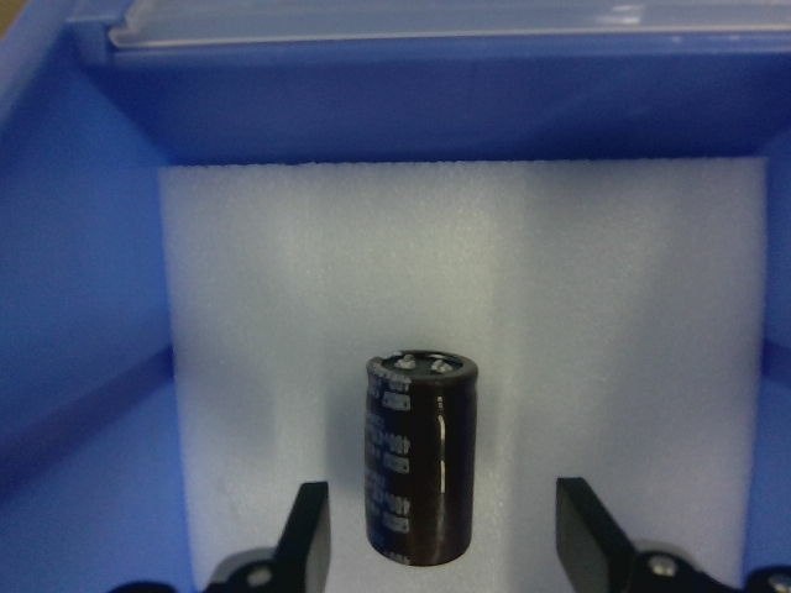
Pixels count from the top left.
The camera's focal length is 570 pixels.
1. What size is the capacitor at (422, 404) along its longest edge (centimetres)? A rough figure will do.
6 cm
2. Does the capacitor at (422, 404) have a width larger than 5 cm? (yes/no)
no
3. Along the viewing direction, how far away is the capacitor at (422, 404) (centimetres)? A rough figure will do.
15 cm
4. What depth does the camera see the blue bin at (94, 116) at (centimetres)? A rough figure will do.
15 cm
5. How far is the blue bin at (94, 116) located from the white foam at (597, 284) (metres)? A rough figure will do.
0.15 m
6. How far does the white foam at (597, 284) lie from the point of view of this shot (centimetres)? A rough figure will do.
18 cm
